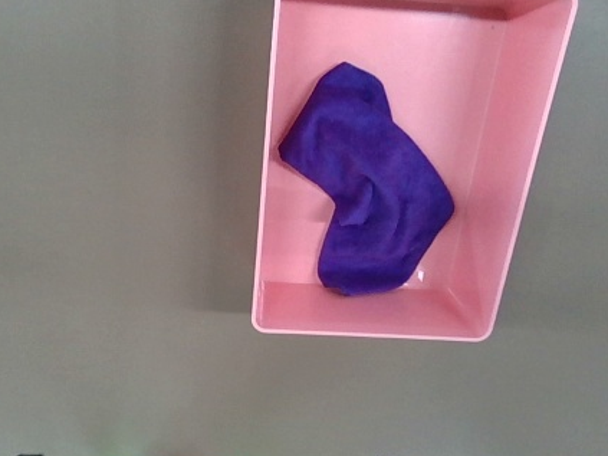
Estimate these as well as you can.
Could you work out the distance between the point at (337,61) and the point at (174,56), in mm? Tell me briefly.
Straight line: 157 mm.
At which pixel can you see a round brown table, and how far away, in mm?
I can't answer that: there isn't a round brown table in the photo.
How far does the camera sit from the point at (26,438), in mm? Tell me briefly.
The camera is 664 mm from the point at (26,438).
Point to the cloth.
(368,193)
